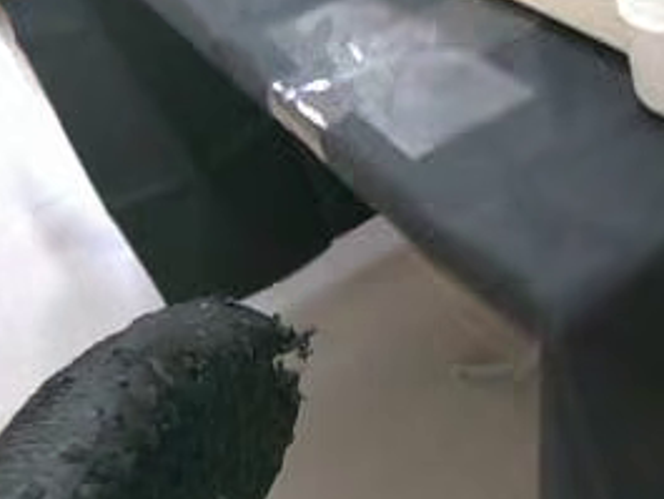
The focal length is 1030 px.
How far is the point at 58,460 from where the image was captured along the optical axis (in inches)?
2.91

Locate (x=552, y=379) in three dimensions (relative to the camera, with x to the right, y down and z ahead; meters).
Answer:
(0.062, 0.037, 0.282)

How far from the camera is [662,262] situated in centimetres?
28.4

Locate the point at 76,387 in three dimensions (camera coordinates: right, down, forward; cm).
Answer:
(-1.9, 1.0, 8.3)

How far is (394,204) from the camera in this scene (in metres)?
0.35

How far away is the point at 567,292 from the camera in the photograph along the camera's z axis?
282mm

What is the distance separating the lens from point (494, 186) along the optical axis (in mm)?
333

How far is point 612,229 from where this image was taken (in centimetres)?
29.6

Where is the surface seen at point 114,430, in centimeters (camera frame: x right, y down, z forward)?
(-1.5, 1.3, 7.7)

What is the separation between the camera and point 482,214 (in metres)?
0.33

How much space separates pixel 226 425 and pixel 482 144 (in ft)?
0.92

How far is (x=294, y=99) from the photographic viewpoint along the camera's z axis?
0.43 m

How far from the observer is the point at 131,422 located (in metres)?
0.08
